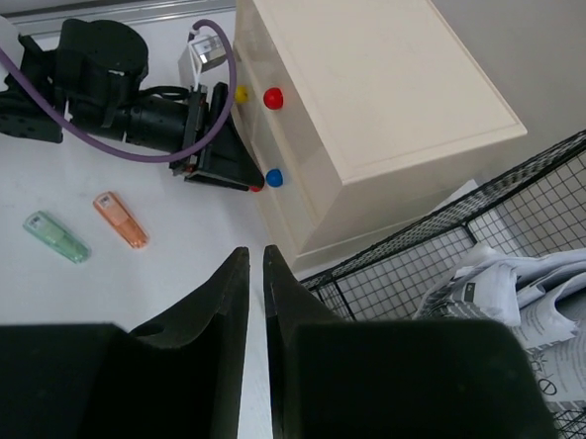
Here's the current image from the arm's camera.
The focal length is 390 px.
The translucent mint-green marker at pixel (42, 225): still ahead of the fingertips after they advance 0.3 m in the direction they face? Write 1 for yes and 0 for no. 0
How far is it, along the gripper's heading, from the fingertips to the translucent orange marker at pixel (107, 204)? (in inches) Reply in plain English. The remaining forward travel before the fingers are even with the translucent orange marker at pixel (107, 204) is 8.9 in.
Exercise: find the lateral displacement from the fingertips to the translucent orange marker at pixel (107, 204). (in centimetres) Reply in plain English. With respect to the gripper tips, the lateral displacement of the translucent orange marker at pixel (107, 204) is 19.3 cm to the left.
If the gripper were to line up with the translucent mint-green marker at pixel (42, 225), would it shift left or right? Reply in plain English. From the hand's current position, the translucent mint-green marker at pixel (42, 225) is to the left.
